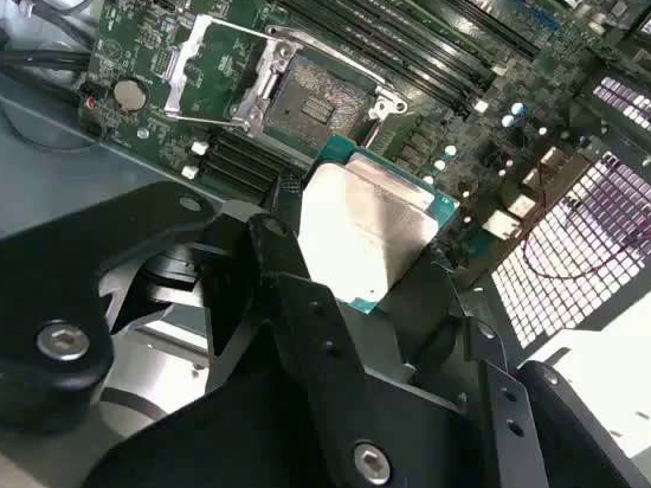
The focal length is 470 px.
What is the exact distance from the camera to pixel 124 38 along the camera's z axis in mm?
294

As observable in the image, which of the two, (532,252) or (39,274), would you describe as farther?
(532,252)

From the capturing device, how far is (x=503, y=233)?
13.10 inches

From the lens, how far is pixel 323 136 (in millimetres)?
323

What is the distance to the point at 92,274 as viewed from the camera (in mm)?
72

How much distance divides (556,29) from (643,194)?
4.47 inches

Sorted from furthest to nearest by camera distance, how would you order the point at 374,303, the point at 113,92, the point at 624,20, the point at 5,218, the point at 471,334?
the point at 113,92, the point at 624,20, the point at 5,218, the point at 374,303, the point at 471,334

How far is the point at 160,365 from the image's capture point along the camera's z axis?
40.4 centimetres

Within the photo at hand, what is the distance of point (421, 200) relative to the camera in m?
0.15

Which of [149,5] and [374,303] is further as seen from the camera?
[149,5]

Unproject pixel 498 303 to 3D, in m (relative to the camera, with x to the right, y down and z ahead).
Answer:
(0.119, 0.041, 0.321)

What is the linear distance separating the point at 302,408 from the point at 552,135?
31.1cm

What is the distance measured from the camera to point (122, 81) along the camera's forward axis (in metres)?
0.30

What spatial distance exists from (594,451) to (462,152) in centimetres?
26.4

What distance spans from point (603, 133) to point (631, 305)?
12.8cm

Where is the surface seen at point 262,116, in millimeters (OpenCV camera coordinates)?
(-42, -84, 314)

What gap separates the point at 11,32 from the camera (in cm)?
30.9

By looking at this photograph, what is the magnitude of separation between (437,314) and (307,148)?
0.22 m

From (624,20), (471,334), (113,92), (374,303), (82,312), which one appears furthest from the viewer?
(113,92)

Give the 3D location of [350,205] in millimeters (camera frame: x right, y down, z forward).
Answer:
(8, -12, 142)

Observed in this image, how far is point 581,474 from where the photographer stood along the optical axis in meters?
0.09

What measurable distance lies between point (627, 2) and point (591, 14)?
0.227 ft
